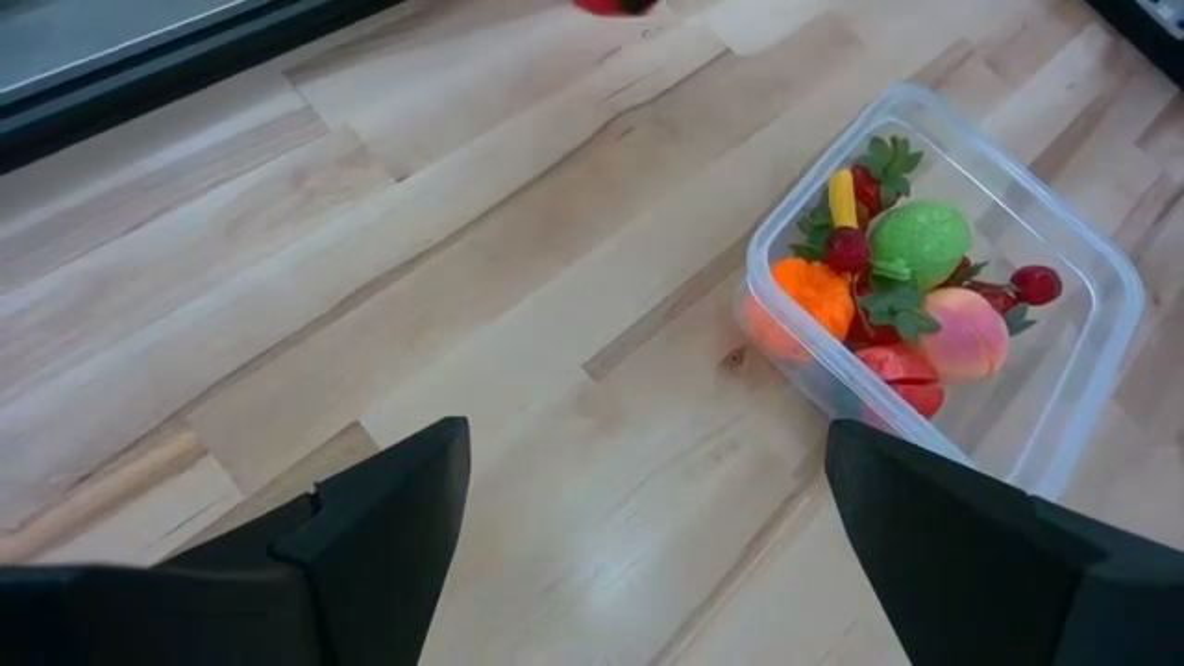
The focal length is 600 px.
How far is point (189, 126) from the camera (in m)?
0.290
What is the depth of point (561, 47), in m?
0.357
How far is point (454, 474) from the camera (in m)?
0.096
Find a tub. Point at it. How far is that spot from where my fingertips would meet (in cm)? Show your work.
Where the fingertips would meet: pixel (652, 443), depth ≈ 11.0 cm
Tub: pixel (933, 295), depth ≈ 31.0 cm
Forward = object depth - fingertip depth = 31.0 - 11.0 = 20.0 cm
Right of the fingertips ≈ 16.5 cm
Down from the fingertips ≈ -4.2 cm
Distance = √(forward² + right² + down²) = √(20.0² + 16.5² + (-4.2)²) = 26.3 cm
